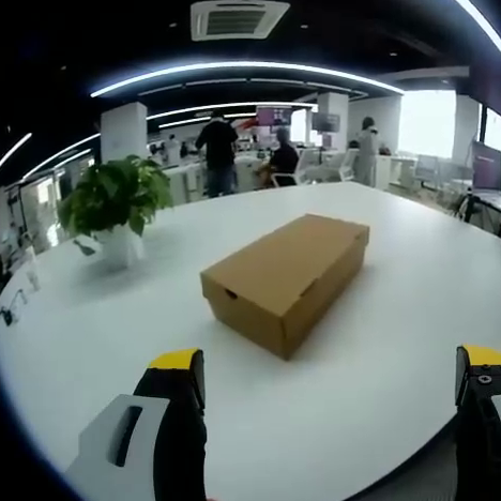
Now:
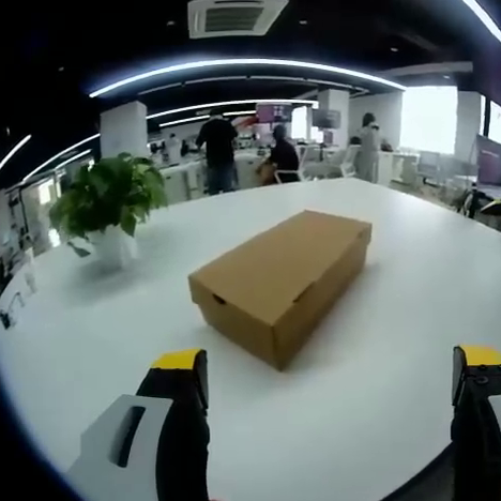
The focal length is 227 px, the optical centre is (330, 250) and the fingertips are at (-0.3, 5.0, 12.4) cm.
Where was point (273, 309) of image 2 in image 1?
[281, 302]
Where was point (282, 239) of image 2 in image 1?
[285, 240]
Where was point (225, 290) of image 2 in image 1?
[235, 285]
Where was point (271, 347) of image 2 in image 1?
[279, 337]
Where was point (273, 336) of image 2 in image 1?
[282, 327]
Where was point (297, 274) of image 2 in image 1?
[300, 272]
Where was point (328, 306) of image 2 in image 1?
[326, 306]
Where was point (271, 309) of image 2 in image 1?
[279, 302]
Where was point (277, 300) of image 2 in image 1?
[284, 294]
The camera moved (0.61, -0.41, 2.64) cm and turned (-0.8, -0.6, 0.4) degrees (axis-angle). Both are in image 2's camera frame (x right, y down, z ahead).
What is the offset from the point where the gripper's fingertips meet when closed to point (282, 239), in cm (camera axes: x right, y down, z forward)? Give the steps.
Same point in image 1: (285, 240)
Lens distortion: small
Without the rotation = (285, 240) rotated by (0.8, 0.6, -0.4) degrees = (287, 237)
Shift in x = 287 - 282 = 5 px, too small to triangulate
Depth by eye ~ 36.7 cm
Right of the camera ~ -8.0 cm
Down from the camera ~ -1.9 cm
Offset = (right, down, depth) - fingertips = (-8.0, -1.9, 36.7) - (-0.3, 5.0, 12.4) = (-7.7, -6.9, 24.3) cm
Between the fingers? no
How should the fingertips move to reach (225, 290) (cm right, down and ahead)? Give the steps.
Same point in image 1: (235, 285)
Lens distortion: too large to triangulate
Depth by eye ~ 24.3 cm
Right of the camera ~ -12.3 cm
Down from the camera ~ 4.7 cm
Offset = (right, down, depth) - fingertips = (-12.3, 4.7, 24.3) - (-0.3, 5.0, 12.4) = (-12.0, -0.3, 11.9) cm
Between the fingers? no
